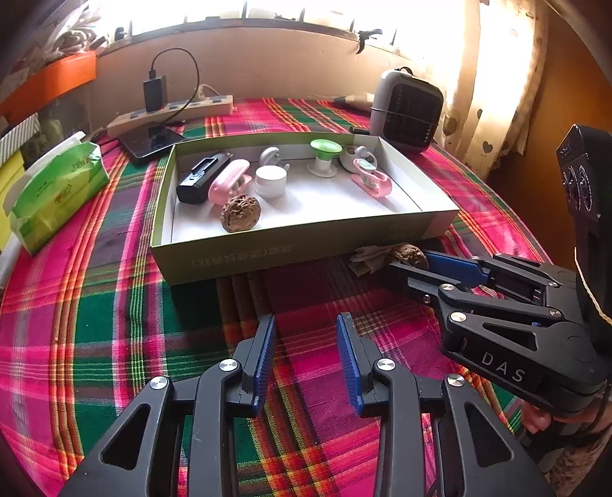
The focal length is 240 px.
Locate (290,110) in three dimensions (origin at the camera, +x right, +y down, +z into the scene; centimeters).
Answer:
(-3.1, -30.3, 40.7)

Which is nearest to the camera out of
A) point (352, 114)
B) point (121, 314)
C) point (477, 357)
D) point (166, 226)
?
point (477, 357)

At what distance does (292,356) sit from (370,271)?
80mm

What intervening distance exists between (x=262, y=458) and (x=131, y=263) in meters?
0.151

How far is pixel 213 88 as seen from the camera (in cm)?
42.0

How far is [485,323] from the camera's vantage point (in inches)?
2.80

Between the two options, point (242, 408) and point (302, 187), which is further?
point (302, 187)

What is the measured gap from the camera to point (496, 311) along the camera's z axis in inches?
3.05

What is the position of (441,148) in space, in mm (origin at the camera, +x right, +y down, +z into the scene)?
(313, -257, 435)

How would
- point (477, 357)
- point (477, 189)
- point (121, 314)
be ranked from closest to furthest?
point (477, 357) → point (121, 314) → point (477, 189)

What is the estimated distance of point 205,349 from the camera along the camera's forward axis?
11.3 cm

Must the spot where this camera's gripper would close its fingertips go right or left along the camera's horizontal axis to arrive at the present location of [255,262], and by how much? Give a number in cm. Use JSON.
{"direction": "left", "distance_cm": 3.0}

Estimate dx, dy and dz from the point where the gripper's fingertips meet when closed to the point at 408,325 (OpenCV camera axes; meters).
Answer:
(0.068, 0.008, 0.010)

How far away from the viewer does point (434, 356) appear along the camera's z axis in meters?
0.127

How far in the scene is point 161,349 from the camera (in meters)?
0.107

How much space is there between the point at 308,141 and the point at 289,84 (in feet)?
1.298

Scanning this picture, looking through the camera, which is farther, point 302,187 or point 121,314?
point 302,187

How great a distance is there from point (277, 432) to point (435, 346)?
0.364ft

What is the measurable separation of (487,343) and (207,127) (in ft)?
1.296

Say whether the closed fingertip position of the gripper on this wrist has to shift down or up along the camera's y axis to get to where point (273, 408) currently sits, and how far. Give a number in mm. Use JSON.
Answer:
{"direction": "down", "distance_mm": 39}

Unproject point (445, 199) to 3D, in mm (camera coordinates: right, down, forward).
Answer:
(134, -58, 192)

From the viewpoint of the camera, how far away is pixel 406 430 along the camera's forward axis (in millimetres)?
47

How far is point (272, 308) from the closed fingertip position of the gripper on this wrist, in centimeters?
2.1

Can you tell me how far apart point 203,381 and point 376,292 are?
0.121 metres

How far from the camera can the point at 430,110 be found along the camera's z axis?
11.01 inches

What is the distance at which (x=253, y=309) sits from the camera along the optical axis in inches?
5.26

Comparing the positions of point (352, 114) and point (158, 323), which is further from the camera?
point (352, 114)
